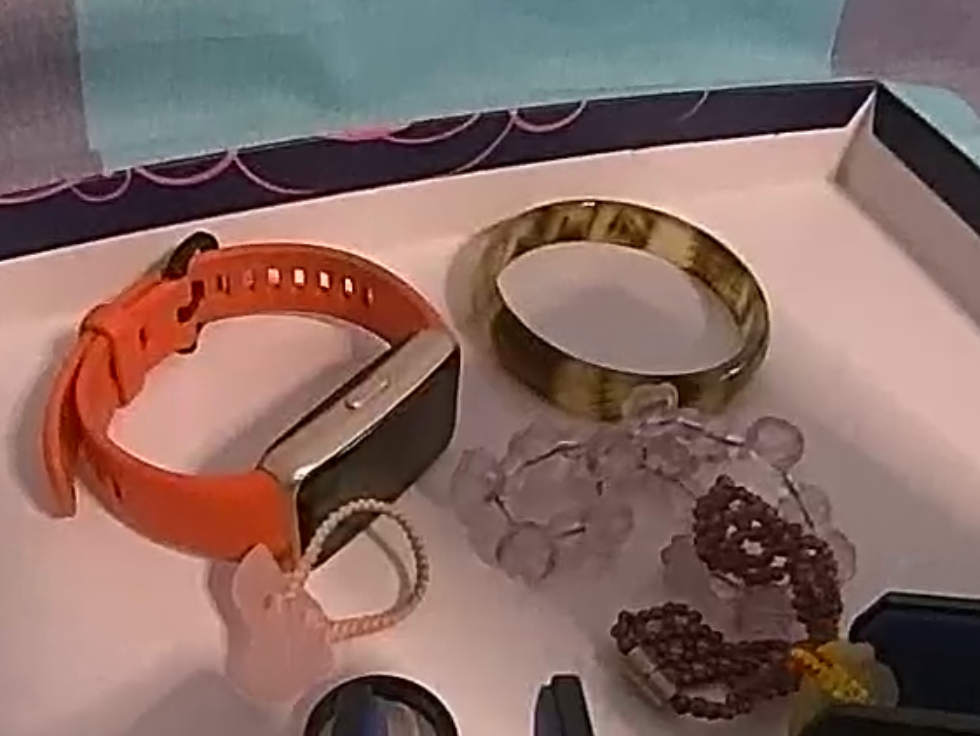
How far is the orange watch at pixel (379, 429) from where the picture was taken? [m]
0.164
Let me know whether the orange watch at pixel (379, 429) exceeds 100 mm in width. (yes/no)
no
